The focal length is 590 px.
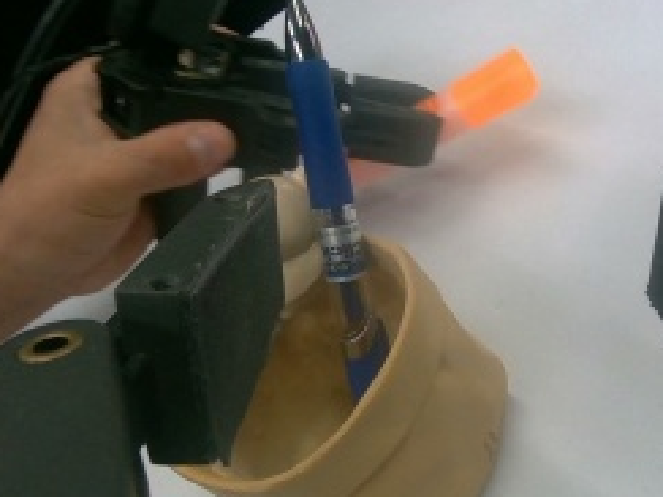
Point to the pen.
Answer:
(324, 188)

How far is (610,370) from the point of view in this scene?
0.610 ft

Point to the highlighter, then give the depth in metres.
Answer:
(487, 90), 0.242 metres

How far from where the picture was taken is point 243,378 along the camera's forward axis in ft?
0.28

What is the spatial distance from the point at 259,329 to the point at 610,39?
0.29 meters

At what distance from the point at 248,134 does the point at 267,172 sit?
19 millimetres

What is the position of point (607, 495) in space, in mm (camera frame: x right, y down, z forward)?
(79, 72, 163)

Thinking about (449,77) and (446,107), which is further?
(449,77)

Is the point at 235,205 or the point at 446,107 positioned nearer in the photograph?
the point at 235,205

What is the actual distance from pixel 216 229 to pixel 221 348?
0.057 feet

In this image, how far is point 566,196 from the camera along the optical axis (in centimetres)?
24.4

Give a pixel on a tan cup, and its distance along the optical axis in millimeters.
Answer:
[392, 438], 138 millimeters

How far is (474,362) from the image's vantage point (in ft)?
0.56

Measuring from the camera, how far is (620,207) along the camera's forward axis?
22.6 centimetres

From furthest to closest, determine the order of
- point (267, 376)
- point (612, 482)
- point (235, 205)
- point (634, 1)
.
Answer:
point (634, 1) > point (267, 376) > point (612, 482) > point (235, 205)

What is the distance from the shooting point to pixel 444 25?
40.0cm

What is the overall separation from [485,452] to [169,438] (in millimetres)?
119

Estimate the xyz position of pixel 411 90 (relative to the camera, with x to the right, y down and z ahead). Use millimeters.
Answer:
(37, -74, 271)

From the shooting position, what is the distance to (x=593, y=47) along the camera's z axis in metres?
0.30

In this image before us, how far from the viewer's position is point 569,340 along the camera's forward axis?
20.0 centimetres
